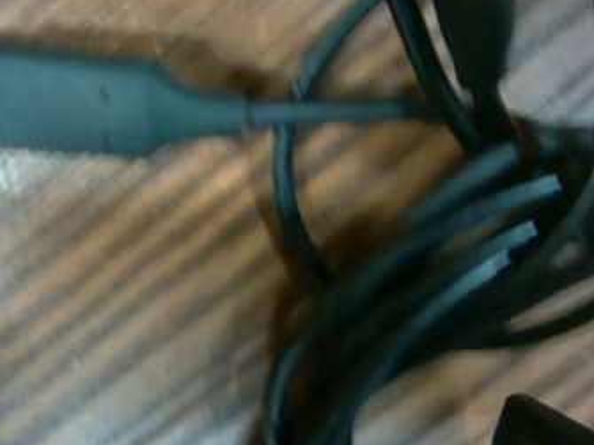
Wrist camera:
The camera sees point column 506, row 360 at a depth of 11.1 centimetres.
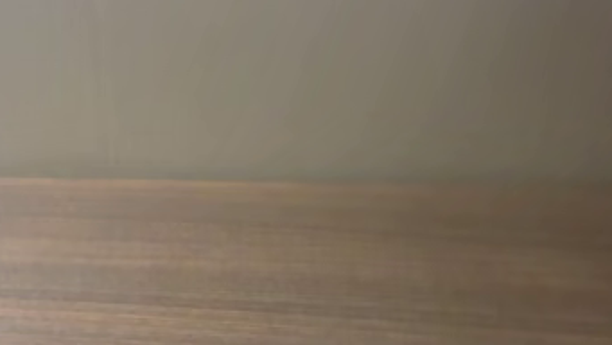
The camera sees point column 42, row 198 at a depth of 59.2 centimetres.
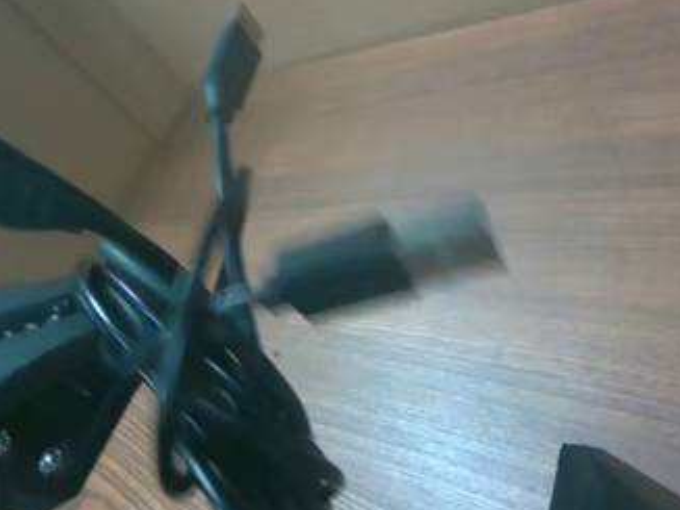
The camera sees point column 312, row 61 at a depth of 93.9 centimetres.
